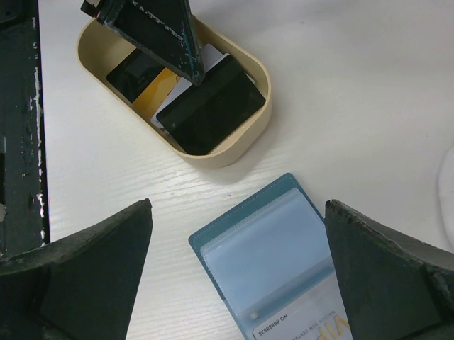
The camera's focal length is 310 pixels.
1. Is the blue card holder at 261,248 inside the sphere of radius 240mm centered on the gripper fingertips?
Yep
2. I'm trying to figure out the layout here. Is the blue card holder at 261,248 on the left or the right of the tan tray at 103,49 in the photo?
Right
3. Say whether the tan tray at 103,49 appears up or down from the blue card holder at 261,248 in the image.
Up
